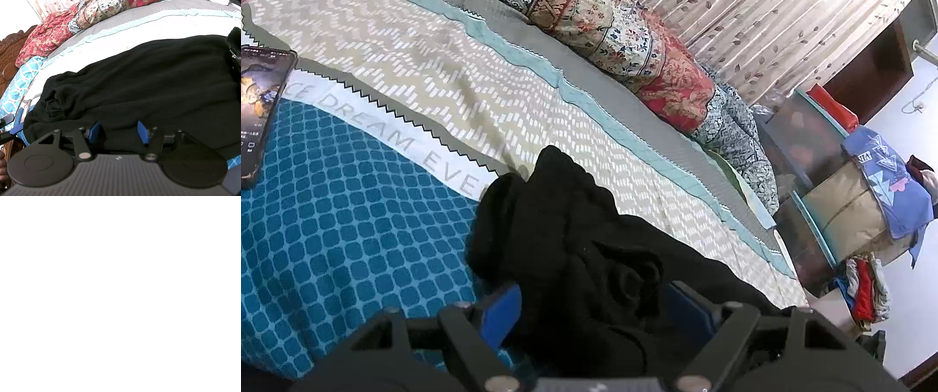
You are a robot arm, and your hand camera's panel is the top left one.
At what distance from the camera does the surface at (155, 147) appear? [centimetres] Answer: 6.4 cm.
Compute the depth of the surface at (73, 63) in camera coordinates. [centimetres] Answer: 34.8 cm.
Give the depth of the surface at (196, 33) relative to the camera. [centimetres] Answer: 19.7 cm.
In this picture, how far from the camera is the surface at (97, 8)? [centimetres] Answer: 44.0 cm.
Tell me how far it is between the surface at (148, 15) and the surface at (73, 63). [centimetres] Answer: 34.8 cm.
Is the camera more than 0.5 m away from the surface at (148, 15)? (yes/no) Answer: No.
